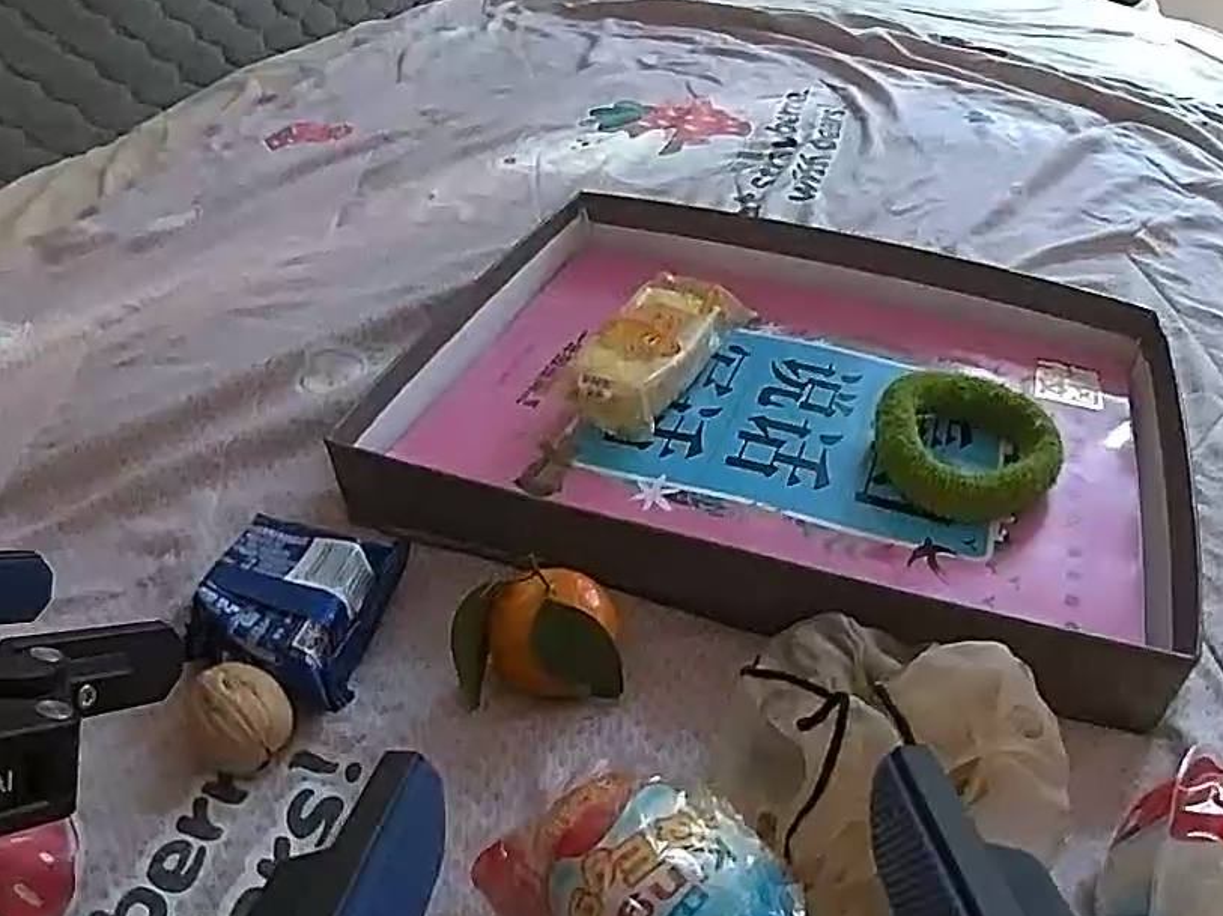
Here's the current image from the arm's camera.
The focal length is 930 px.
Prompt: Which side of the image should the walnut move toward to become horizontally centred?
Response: Right.

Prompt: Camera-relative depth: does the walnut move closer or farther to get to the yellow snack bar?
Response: Farther.

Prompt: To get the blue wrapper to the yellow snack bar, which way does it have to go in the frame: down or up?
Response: Up.

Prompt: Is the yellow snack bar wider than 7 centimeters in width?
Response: No.

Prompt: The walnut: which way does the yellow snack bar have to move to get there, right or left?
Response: Left.

